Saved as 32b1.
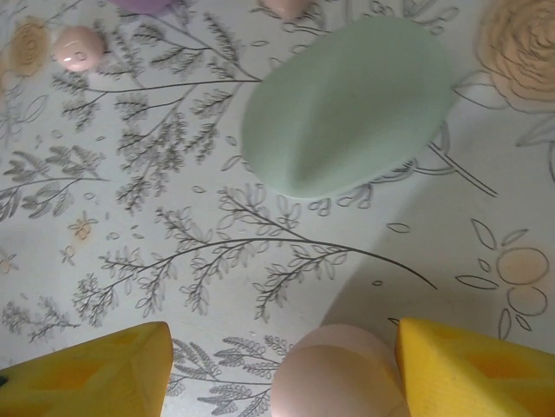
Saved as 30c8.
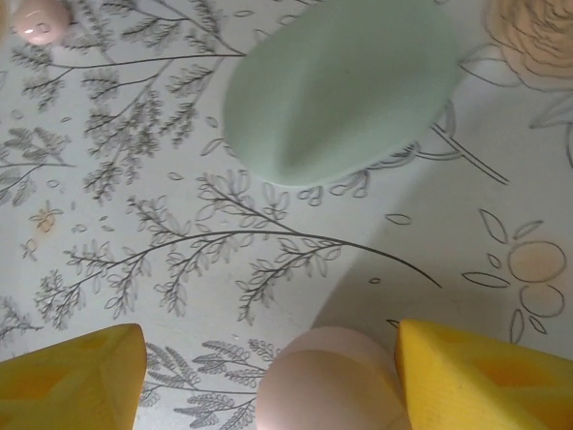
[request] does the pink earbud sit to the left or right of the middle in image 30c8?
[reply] left
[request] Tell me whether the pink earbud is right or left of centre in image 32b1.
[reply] left
